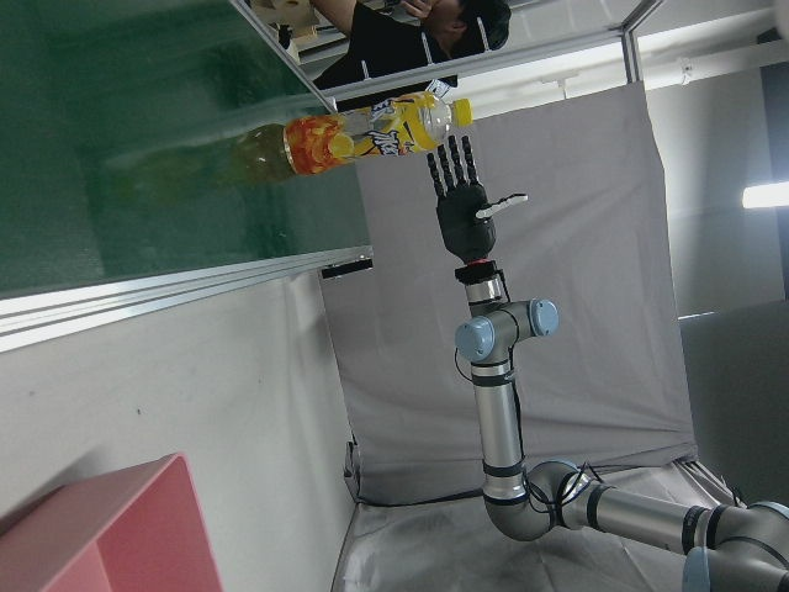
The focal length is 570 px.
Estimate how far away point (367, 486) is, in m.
1.572
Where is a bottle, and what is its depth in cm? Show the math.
Pixel: (407, 123)
Edge pixels: (349, 111), (358, 158)
Apparent size = √((358 − 349)² + (158 − 111)²) = 48 px
Real size ≈ 5.5 cm
Distance = focal length × real size ÷ apparent size = 570 × 5.5 ÷ 48 = 65.3 cm
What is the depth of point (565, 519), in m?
1.135
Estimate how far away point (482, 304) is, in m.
1.147
